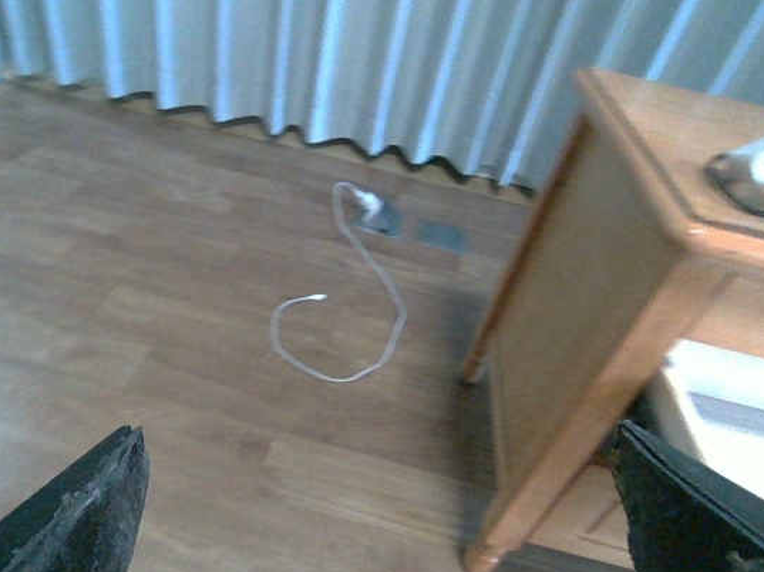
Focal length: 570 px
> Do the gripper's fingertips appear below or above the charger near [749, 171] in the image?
Below.
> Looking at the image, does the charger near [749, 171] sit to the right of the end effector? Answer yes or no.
Yes.
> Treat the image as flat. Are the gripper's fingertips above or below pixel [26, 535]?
Above.
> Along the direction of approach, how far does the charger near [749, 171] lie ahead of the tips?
Approximately 31.8 cm.
